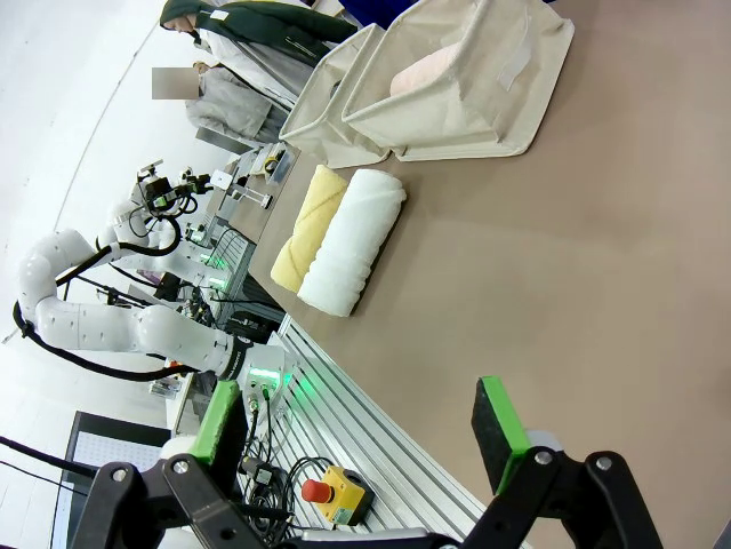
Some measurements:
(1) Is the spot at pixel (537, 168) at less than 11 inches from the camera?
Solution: No.
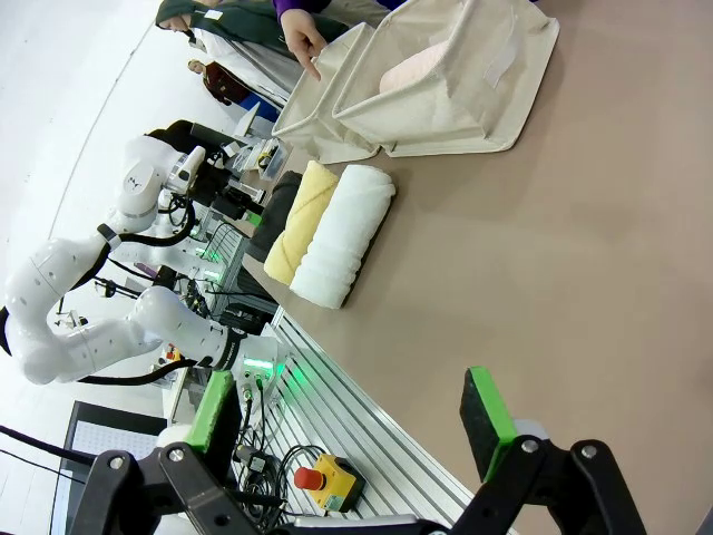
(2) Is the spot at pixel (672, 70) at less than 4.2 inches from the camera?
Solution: No.
